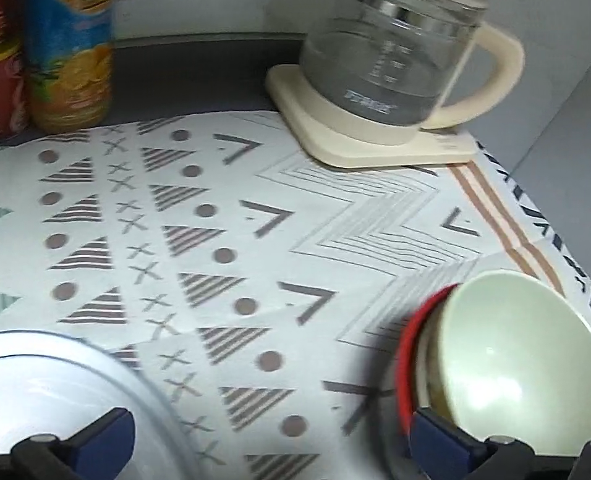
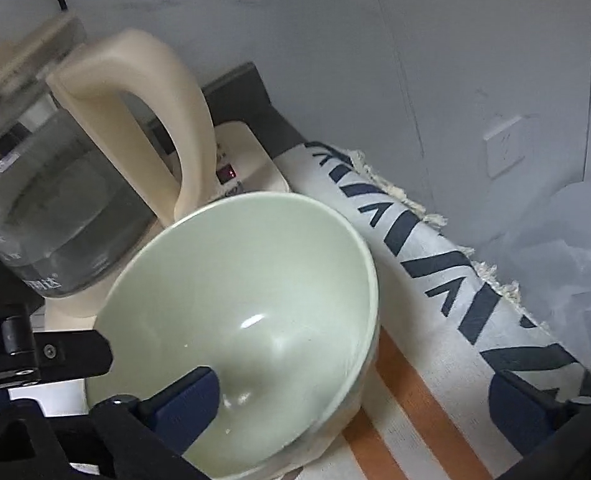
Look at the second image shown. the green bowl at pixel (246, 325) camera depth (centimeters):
28.7
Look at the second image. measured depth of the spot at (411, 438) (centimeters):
20.7
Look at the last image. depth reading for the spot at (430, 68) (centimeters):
55.6
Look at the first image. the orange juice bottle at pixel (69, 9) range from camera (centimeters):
30.0
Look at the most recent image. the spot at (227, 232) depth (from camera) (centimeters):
26.3
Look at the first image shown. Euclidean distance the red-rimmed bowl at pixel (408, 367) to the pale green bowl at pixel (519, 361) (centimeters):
11.7
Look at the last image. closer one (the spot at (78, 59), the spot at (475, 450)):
spot at (475, 450)
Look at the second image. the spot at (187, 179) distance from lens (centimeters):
28.6
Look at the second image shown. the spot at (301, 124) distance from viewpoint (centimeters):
53.1
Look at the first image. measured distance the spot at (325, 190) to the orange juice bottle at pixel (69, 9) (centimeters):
28.0
